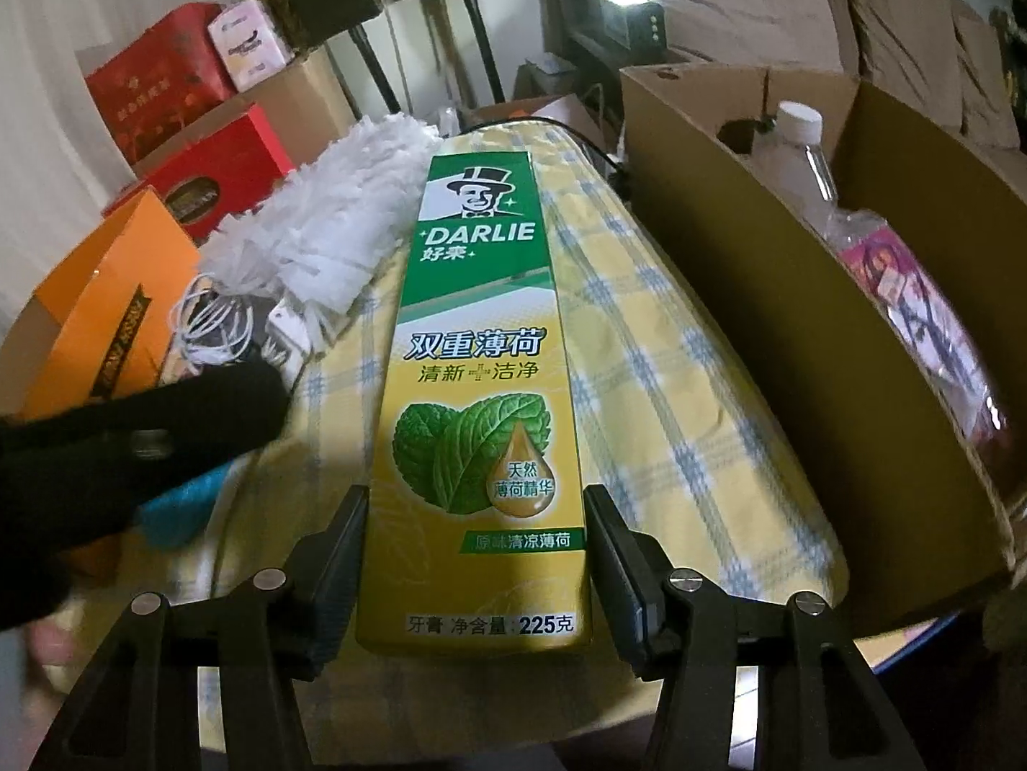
In the picture, would the brown cardboard box located at (709,217) be moved right or left to get to the green Darlie toothpaste carton located at (473,552)?
Answer: left
If the green Darlie toothpaste carton located at (473,552) stays put, does the brown cardboard box located at (709,217) need a nudge closer to the camera or farther from the camera to meet it?
Answer: closer
Would the gripper, opening to 100 mm, be too small for the green Darlie toothpaste carton located at (473,552)?
Answer: no
can you tell me if the bottle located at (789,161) is down or up from the green Darlie toothpaste carton located at (473,552) in the picture?
Answer: up
Given that the green Darlie toothpaste carton located at (473,552) won't move, must the white fluffy duster go left or right to reach it?
Answer: right
Which horizontal direction does the green Darlie toothpaste carton located at (473,552) take toward the bottle in this image, right or left?
Answer: right
Quick one: in the image, is the brown cardboard box located at (709,217) down or up from the green Darlie toothpaste carton located at (473,552)?
Answer: up
